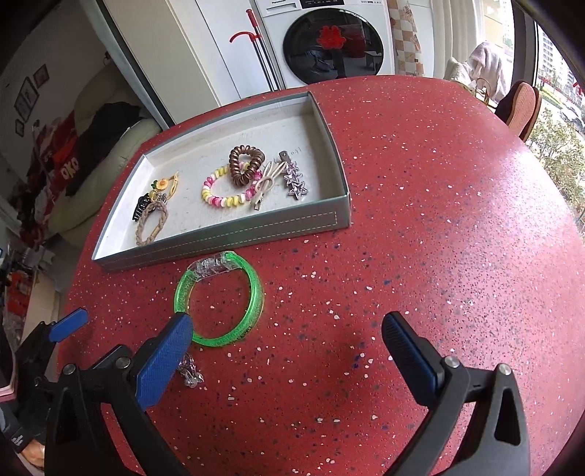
What distance is there between the point at [240, 430] and the point at [150, 123]? Report lengths in m. No need to be exact. Just the number.
1.24
How far does the point at [212, 128] sit from the point at [300, 293]? Report lengths in m. No need to be exact. Just the number.
0.28
How far back from the lens is the point at [150, 123]? Report lengths in m. No need to be exact. Just the number.
0.85
Could you estimate how far the point at [266, 56] is from the camera? Report lengths in m. No need to be exact. Just the number.
0.69
Given the point at [240, 430] and the point at [212, 128], return the one closer to the camera.
point at [240, 430]
At what distance from the camera does the point at [249, 413] appear? Report lengths in m. No need to be exact. Just the number.
0.12
